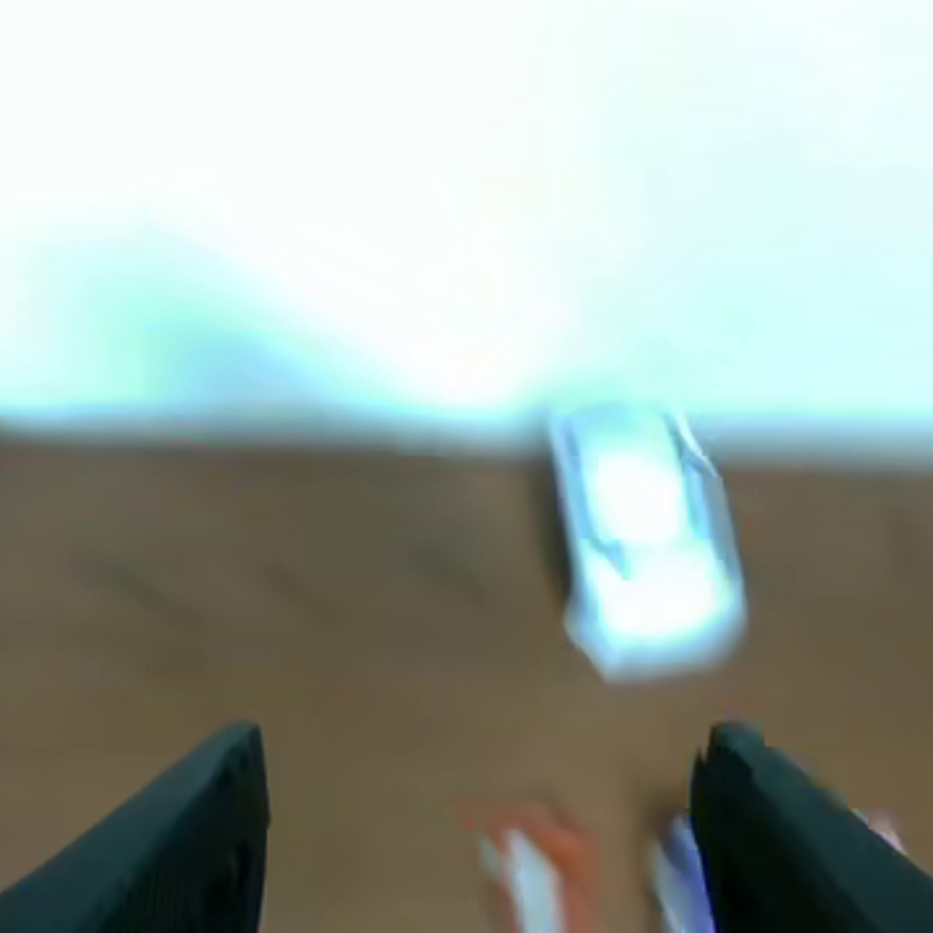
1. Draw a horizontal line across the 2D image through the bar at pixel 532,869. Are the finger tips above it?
yes
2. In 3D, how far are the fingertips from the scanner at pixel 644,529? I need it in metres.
approximately 0.402 metres
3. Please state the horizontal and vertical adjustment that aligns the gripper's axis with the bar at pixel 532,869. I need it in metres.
0.027 metres right, 0.306 metres down
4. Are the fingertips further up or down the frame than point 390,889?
up
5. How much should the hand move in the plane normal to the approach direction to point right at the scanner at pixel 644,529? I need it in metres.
0.094 metres right, 0.174 metres down
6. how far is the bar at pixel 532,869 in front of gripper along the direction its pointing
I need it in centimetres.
approximately 22.8 centimetres
